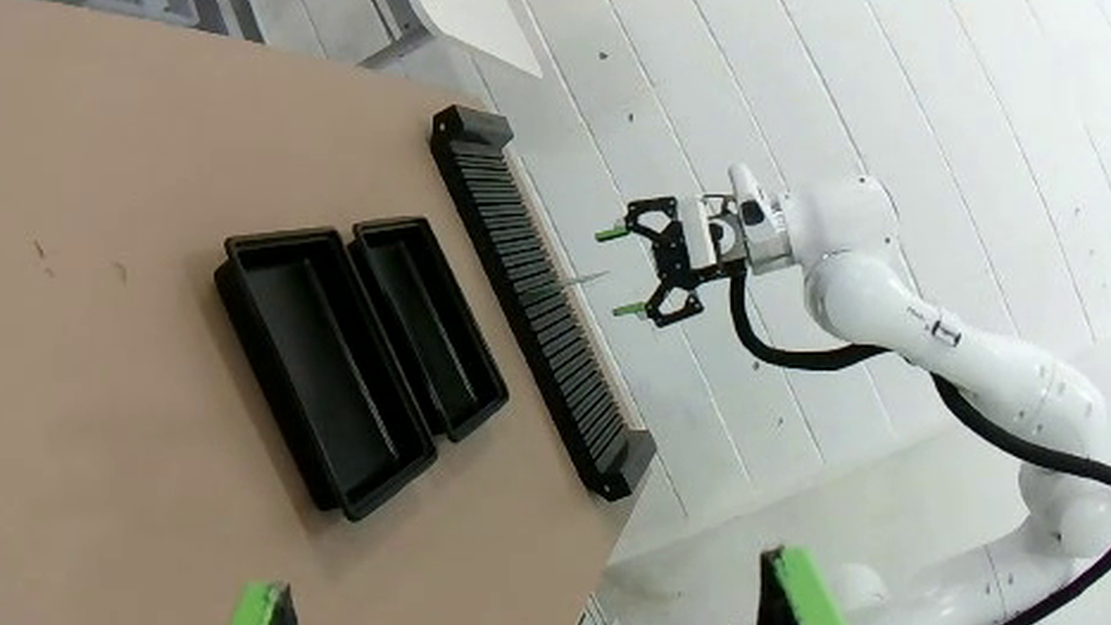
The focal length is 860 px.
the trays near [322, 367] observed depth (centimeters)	58.6
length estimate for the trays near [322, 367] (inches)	7.5
